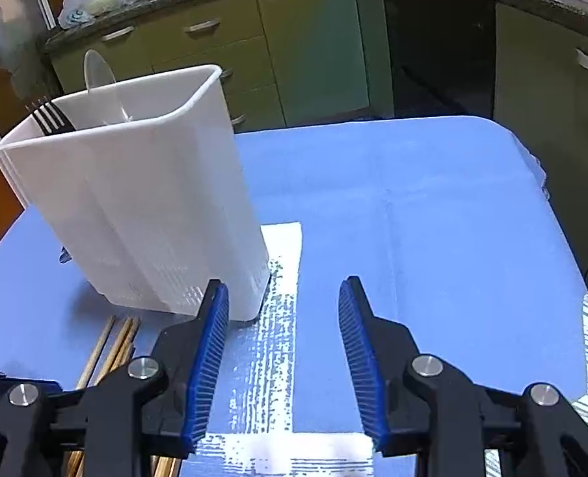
Question: depth of the spot at pixel (187, 340)
Use a full sentence.
Answer: The image puts the spot at pixel (187, 340) at a depth of 92 millimetres.

Question: The spot at pixel (84, 298) vs the spot at pixel (336, 414): is the first one farther from the camera?
Answer: yes

Question: Give the depth of the spot at pixel (393, 0) relative to the camera. Use a full sentence.
Answer: The scene depth at the spot at pixel (393, 0) is 1119 millimetres.

Question: depth from camera for the spot at pixel (339, 106)
Use a full sentence.
Answer: From where the picture was taken, the spot at pixel (339, 106) is about 1767 millimetres away.

Question: The spot at pixel (84, 298) is how far from the spot at pixel (187, 340)? Use a full sentence.
Answer: The spot at pixel (187, 340) and the spot at pixel (84, 298) sit about 277 millimetres from each other.

Question: Checking: how far is the spot at pixel (488, 368) from my camera right now? Use a full sentence.
Answer: The spot at pixel (488, 368) is at a depth of 212 millimetres.

